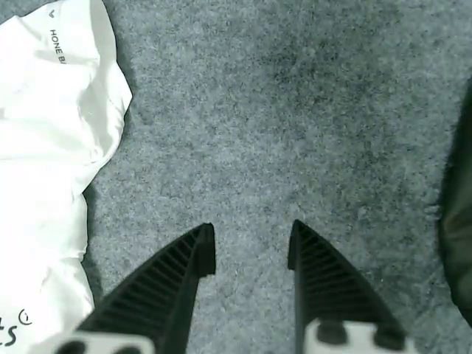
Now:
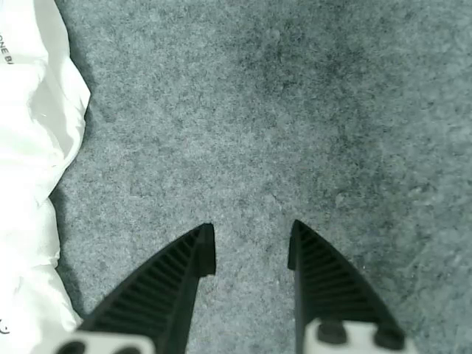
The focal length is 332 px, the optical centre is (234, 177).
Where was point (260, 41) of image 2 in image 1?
[296, 58]
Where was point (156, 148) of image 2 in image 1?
[189, 152]
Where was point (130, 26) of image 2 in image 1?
[175, 36]
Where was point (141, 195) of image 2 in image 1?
[170, 196]
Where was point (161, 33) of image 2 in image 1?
[203, 45]
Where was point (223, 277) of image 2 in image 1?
[243, 282]
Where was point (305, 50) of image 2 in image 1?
[337, 69]
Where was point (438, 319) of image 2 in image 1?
[451, 337]
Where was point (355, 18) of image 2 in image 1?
[386, 42]
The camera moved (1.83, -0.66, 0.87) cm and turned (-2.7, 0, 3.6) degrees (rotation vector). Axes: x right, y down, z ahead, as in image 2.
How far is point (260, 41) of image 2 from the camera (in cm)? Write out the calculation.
Match in image 1: (296, 58)
Lens distortion: small
Corrected for the turn = (296, 58) rotated by (2.7, 0, -3.6) degrees = (289, 36)
Shift in x = 289 - 260 = 29 px
Pixels from centre = 289 - 234 = 55 px
Depth = (focal length · move right - pixels from centre · move ahead) / shift = (332 · 1.83 - 55 · 0.87) / 29 = (607.56 - 47.85) / 29 = 559.71 / 29 = 19.3 cm
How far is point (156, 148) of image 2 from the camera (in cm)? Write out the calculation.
Match in image 1: (189, 152)
Lens distortion: small
Corrected for the turn = (189, 152) rotated by (2.7, 0, -3.6) degrees = (187, 139)
Shift in x = 187 - 156 = 31 px
Pixels from centre = 187 - 234 = -47 px
Depth = (focal length · move right - pixels from centre · move ahead) / shift = (332 · 1.83 - (-47) · 0.87) / 31 = (607.56 - (-40.89)) / 31 = 648.45 / 31 = 20.9 cm
